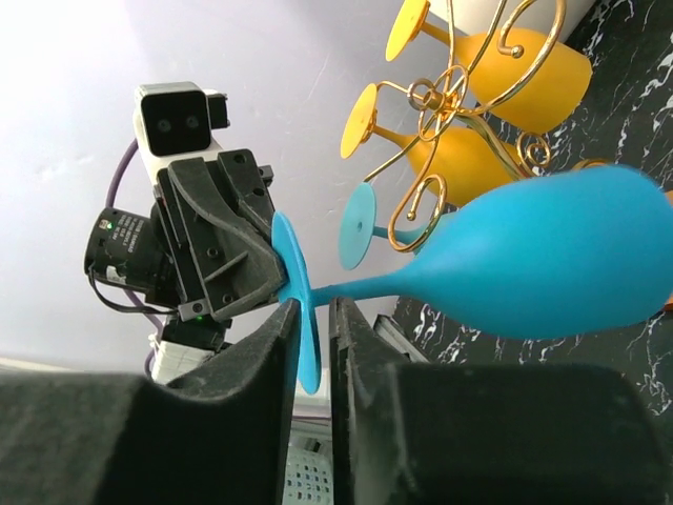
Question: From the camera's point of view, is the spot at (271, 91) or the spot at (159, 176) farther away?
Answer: The spot at (271, 91)

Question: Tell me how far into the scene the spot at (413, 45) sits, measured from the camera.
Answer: 82.3 centimeters

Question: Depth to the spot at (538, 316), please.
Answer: 17.2 centimeters

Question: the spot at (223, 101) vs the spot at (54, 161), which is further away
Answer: The spot at (54, 161)

